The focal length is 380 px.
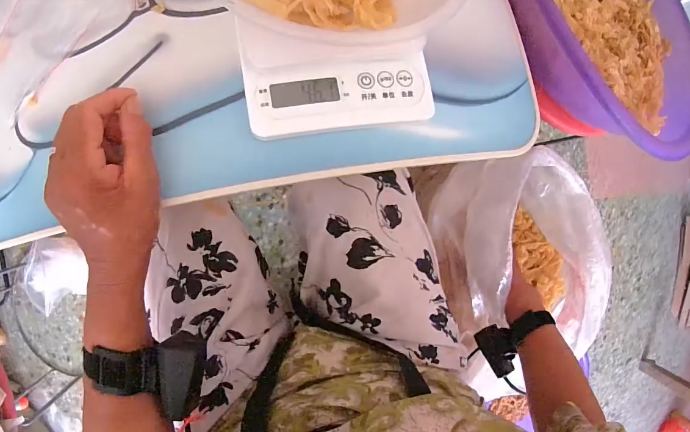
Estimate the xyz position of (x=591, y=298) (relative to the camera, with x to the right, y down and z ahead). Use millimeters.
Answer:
(354, 102, 440)

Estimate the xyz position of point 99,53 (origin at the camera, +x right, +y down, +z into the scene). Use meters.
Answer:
(-0.190, -0.138, 0.235)

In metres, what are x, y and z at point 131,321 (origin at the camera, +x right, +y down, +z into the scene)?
(-0.148, 0.073, 0.226)

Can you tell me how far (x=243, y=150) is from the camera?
0.857 ft

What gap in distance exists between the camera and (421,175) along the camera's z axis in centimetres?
70.8

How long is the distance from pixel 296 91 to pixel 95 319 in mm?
218

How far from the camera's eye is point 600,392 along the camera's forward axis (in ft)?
3.222

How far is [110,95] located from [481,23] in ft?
0.994

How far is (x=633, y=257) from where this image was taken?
0.965 meters

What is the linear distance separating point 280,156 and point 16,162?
23.3 cm

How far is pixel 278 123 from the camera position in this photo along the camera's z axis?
0.817 feet

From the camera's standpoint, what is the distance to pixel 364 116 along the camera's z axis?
0.262 m

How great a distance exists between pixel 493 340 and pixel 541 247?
0.268 m

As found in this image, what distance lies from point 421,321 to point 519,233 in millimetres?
338

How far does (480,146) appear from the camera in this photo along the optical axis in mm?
299

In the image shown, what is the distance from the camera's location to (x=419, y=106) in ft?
0.877

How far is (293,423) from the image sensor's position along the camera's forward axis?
0.884 feet

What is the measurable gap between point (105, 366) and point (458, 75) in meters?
0.353
